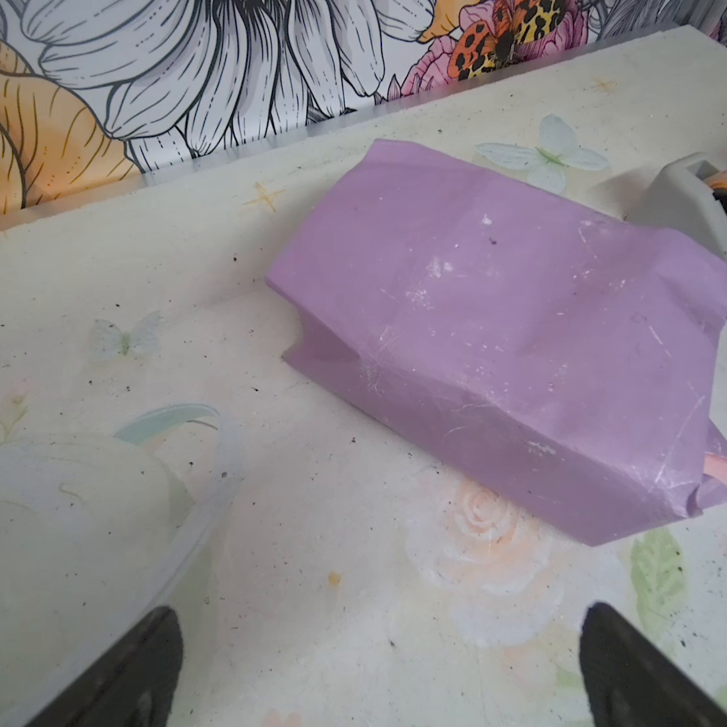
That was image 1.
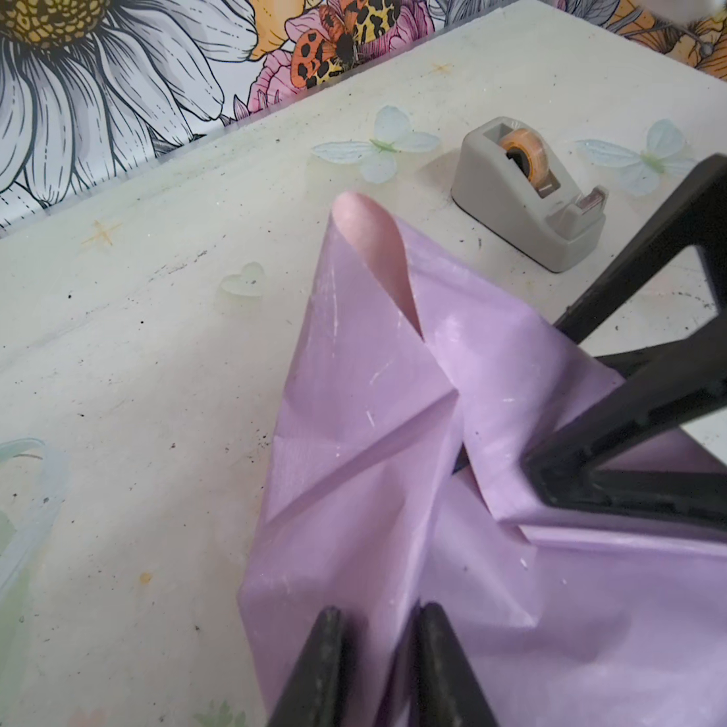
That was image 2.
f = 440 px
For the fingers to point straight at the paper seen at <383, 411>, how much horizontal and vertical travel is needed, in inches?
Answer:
You'd go 0.0 inches right and 1.4 inches up.
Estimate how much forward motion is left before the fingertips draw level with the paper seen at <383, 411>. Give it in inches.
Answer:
Still 1.1 inches.
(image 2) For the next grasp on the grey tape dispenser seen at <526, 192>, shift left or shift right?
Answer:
Right!
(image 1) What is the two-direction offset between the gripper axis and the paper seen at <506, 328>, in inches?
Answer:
2.3 inches right and 0.6 inches up, then it's aligned.
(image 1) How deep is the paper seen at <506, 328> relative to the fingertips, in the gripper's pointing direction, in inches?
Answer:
Roughly 5.2 inches ahead of the tips.
